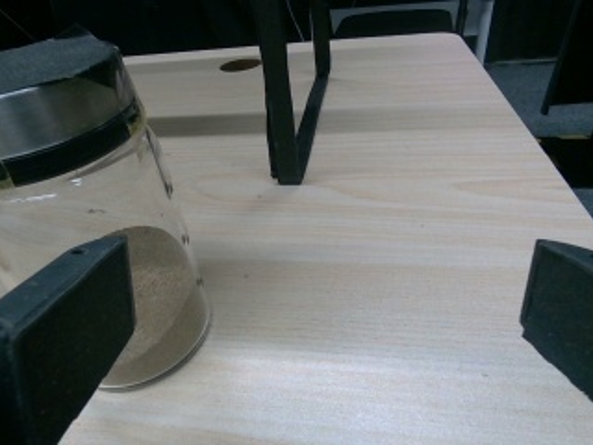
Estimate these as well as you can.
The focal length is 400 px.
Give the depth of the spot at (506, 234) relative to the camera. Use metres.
0.190 m.
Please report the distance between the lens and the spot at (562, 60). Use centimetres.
108.9 cm.
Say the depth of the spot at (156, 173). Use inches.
4.7 in.
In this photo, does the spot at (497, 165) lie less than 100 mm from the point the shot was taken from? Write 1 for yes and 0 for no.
0
